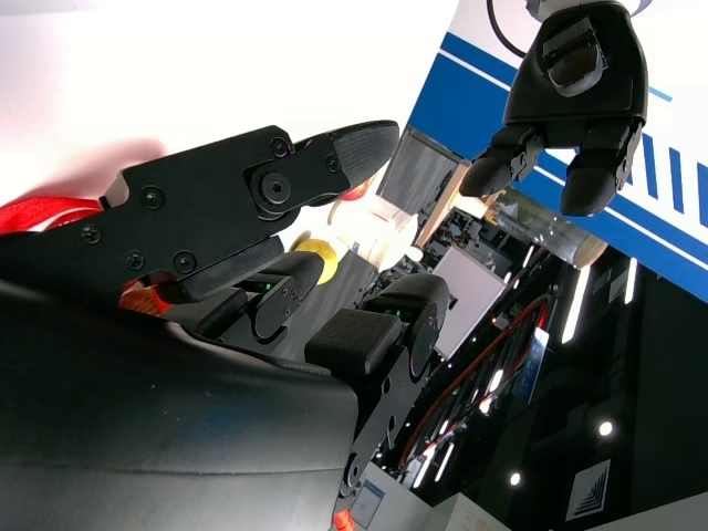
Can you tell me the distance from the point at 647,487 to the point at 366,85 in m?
2.755

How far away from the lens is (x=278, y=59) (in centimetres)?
30.8

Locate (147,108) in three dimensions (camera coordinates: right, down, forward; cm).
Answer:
(-11.1, -8.5, 23.0)

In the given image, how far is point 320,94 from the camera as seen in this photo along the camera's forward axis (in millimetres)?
397

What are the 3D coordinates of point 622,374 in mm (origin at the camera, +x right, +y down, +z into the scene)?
(1949, 780, 3181)

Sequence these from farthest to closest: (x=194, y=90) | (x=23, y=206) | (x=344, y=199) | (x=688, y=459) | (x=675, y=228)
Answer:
(x=688, y=459) → (x=675, y=228) → (x=344, y=199) → (x=194, y=90) → (x=23, y=206)

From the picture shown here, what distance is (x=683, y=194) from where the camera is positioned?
39.34 inches

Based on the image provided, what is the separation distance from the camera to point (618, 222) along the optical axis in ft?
3.652

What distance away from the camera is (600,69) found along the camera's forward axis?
26.6cm

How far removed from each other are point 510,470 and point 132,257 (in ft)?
13.113

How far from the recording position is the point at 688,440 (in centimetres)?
230.2

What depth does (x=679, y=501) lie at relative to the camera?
6.303ft

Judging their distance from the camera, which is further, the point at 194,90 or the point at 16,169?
the point at 194,90

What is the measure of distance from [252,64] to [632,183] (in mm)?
1056

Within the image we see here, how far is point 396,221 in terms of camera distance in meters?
0.563

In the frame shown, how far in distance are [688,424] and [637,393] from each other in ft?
1.745

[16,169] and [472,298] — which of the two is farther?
[472,298]

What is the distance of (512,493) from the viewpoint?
325.0cm

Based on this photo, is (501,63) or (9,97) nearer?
(9,97)

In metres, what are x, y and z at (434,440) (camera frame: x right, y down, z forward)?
(0.834, 1.873, 4.729)

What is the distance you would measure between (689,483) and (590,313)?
224.4 centimetres

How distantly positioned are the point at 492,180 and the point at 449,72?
99.8 cm

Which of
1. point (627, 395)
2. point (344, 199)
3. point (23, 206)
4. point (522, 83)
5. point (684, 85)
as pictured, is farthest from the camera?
point (627, 395)
